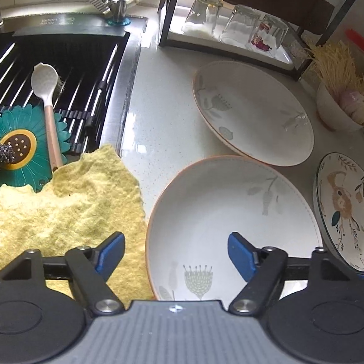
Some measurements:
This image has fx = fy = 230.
I need to know: is the white orange-rimmed ceramic plate seen at (227, 211) over 100 mm from the camera? Answer: Yes
Tell me the distance between the white orange-rimmed ceramic plate seen at (227, 211) and the spot at pixel (29, 180). Measure in mm. Answer: 261 mm
Can you tell how far the spot at pixel (218, 206) is from the camera, in mm? Answer: 232 mm
distance from camera to the spot at pixel (208, 14), in mm? Answer: 360 mm
